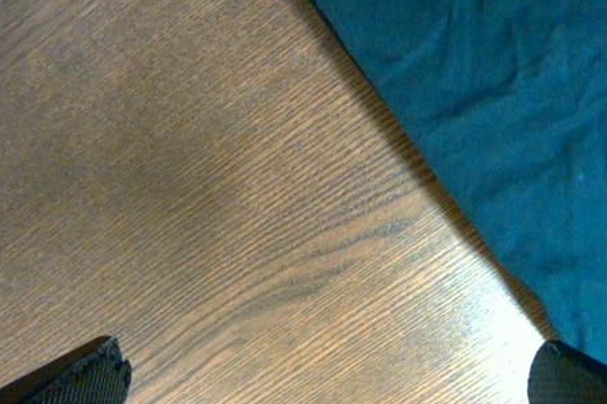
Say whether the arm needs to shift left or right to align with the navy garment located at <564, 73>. Right for the navy garment located at <564, 73>.
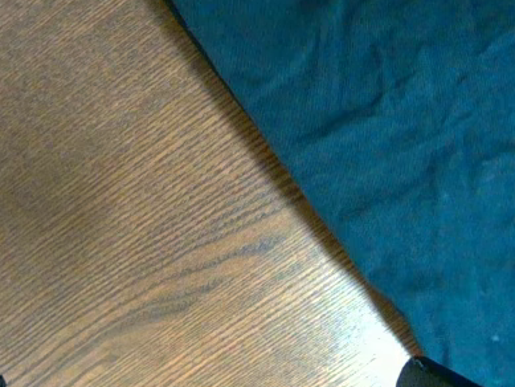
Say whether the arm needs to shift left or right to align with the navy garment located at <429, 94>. Right for the navy garment located at <429, 94>.
